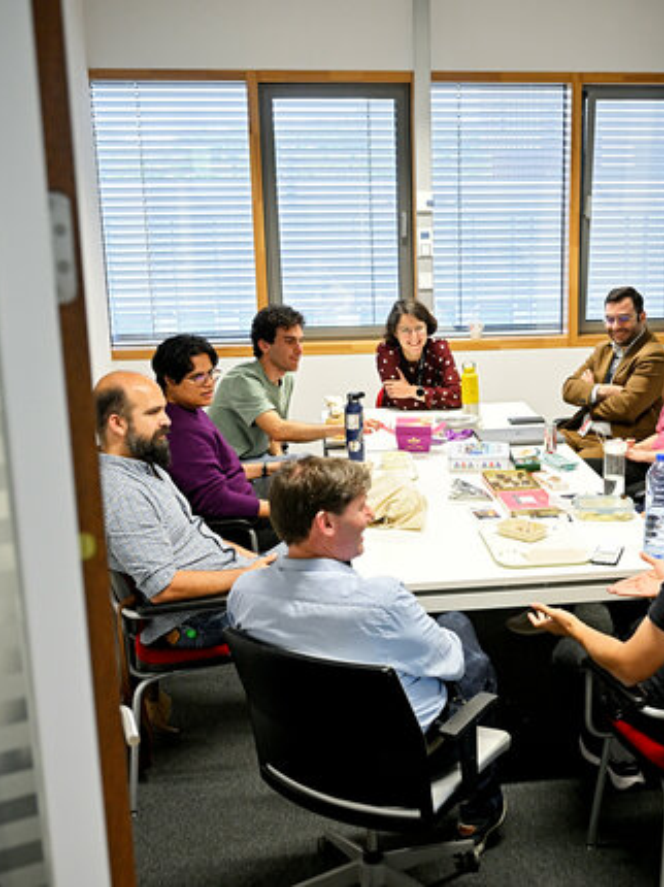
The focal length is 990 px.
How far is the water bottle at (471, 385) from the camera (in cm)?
496.5
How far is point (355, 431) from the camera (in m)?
4.20
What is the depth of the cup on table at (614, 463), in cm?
384.2
